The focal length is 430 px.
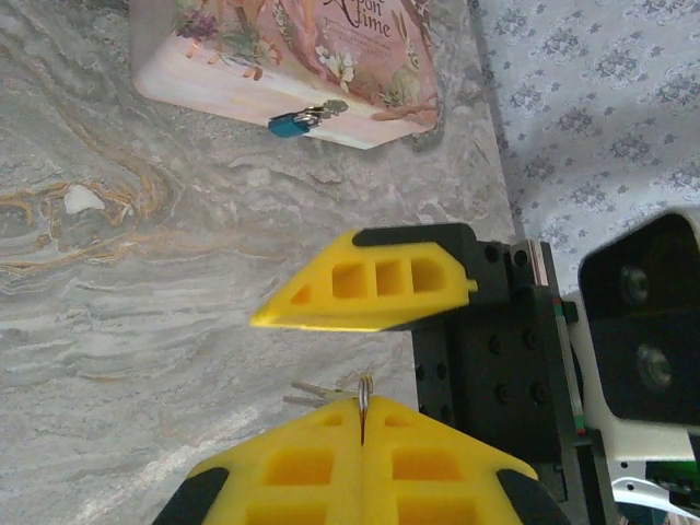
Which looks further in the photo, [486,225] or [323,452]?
[486,225]

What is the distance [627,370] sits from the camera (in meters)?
0.103

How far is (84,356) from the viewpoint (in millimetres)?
261

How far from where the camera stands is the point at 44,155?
0.254 metres

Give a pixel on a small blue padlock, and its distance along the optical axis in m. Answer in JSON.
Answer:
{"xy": [290, 124], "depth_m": 0.344}

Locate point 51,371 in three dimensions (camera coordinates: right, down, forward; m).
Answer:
(-0.178, 0.063, 0.249)

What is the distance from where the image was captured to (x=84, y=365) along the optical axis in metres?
0.261

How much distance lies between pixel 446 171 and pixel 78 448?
0.480 m

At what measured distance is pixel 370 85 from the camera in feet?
1.109

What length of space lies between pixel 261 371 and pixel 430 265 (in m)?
0.253

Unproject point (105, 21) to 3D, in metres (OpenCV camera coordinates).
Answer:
(-0.167, -0.162, 0.283)

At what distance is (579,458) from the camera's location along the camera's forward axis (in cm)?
12.7

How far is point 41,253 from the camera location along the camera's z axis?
0.250 meters

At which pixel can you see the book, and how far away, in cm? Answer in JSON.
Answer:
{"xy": [273, 55], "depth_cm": 27.4}

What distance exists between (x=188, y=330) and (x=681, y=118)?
0.655m

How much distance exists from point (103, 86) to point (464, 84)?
48.4cm

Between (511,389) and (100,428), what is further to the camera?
(100,428)

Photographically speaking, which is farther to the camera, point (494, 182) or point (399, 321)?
point (494, 182)

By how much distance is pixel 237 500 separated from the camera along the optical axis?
0.057m
